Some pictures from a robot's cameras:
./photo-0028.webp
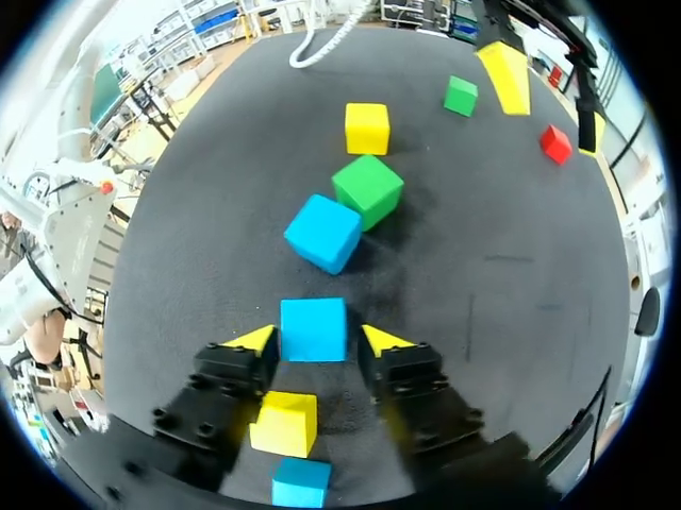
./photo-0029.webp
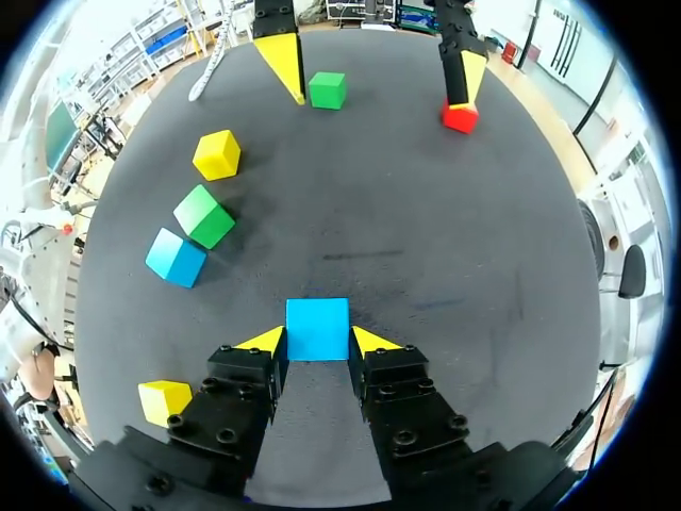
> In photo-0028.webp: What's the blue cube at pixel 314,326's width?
3.1 centimeters
